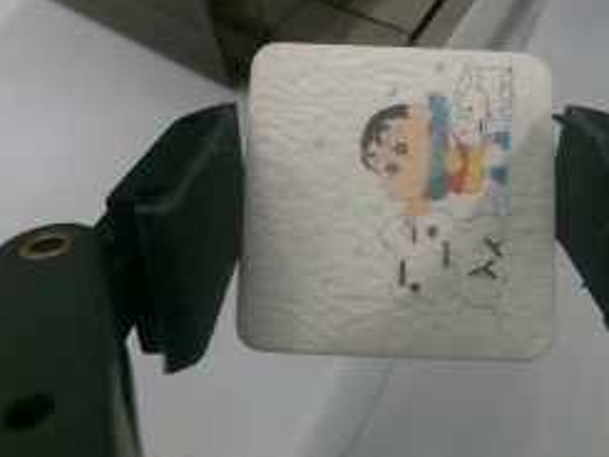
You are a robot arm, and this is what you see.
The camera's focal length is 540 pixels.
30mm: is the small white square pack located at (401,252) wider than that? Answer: yes
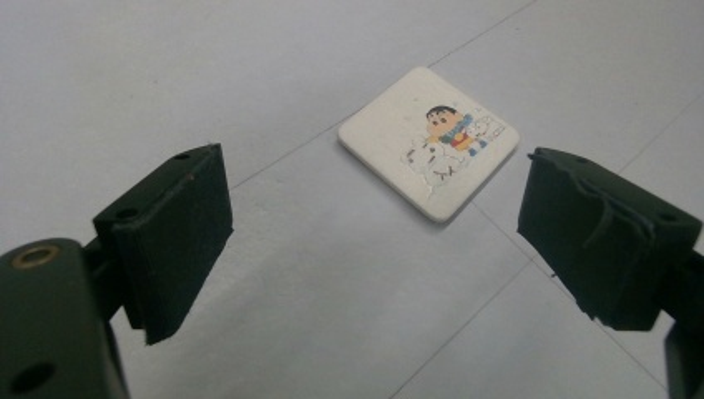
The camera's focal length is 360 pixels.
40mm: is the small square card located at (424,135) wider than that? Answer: yes
